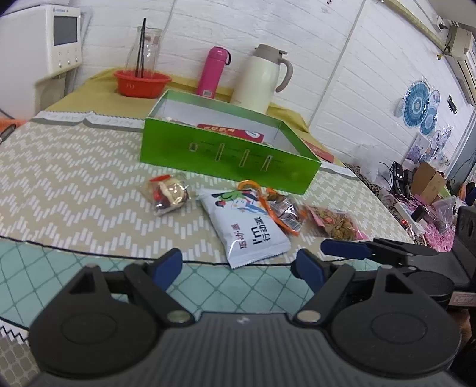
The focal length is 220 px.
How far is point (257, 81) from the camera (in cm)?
63.4
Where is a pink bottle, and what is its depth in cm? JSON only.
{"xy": [212, 72], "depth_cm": 61.5}
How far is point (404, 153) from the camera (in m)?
1.18
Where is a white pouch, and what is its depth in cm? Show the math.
Location: (248, 227)
Edges: (216, 233), (265, 210)
Size in pixels = √((265 − 216)² + (233 − 210)²) = 54 px
Physical size ≈ 6.2 cm
Distance from the camera = focal length × physical size ÷ size in pixels = 220 × 6.2 ÷ 54 = 25.3 cm
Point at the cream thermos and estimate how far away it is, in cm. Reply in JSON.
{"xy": [261, 80], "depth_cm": 63.2}
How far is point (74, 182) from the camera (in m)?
0.21
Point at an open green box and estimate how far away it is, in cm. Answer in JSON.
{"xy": [226, 154], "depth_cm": 30.8}
